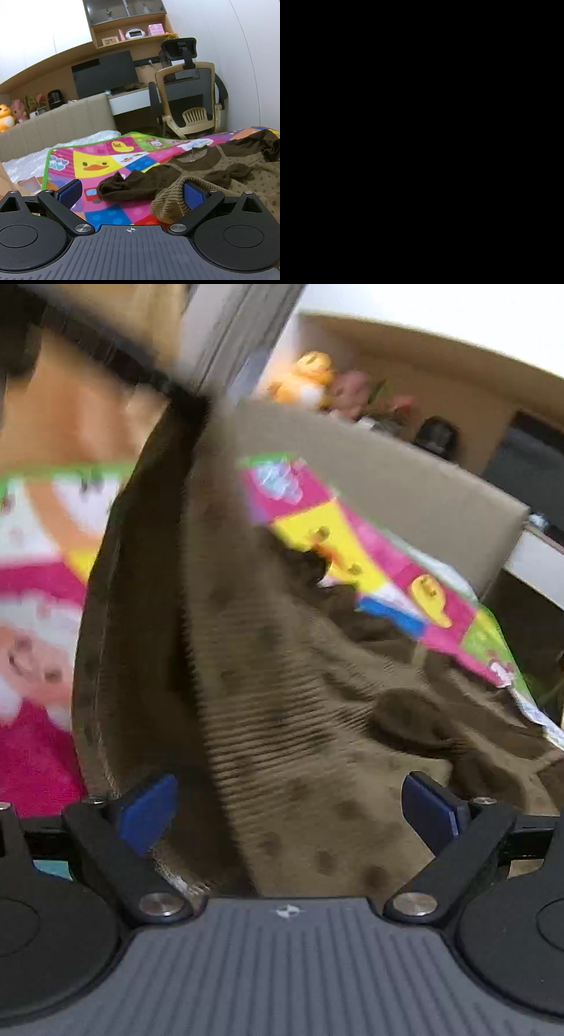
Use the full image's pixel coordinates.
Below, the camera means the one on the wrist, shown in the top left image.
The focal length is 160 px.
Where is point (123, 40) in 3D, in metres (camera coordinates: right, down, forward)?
(-0.175, -1.139, 1.616)

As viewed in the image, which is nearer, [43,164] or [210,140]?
[210,140]

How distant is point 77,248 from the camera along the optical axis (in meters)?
0.046

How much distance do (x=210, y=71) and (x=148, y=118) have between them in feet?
2.891

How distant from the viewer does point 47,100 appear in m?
1.742

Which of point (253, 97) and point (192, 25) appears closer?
point (253, 97)

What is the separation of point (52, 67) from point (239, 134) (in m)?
1.922

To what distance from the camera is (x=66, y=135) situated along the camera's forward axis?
135.0 centimetres

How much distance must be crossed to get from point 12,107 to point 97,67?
4.109 ft

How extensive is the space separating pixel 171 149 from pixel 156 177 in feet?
0.744

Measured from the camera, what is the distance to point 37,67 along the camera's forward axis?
1.375m

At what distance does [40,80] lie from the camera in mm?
1713

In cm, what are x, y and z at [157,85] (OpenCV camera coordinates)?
(12.1, -37.5, 108.8)

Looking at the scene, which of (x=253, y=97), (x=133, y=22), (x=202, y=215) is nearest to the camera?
(x=202, y=215)

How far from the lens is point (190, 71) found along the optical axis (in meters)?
1.017

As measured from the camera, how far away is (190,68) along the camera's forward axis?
0.978m

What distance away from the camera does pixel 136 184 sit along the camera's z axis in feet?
1.388

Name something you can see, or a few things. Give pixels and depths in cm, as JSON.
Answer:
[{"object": "brown sweater", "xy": [255, 172], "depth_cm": 32.1}, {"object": "colourful play mat", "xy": [106, 159], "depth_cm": 73.3}]
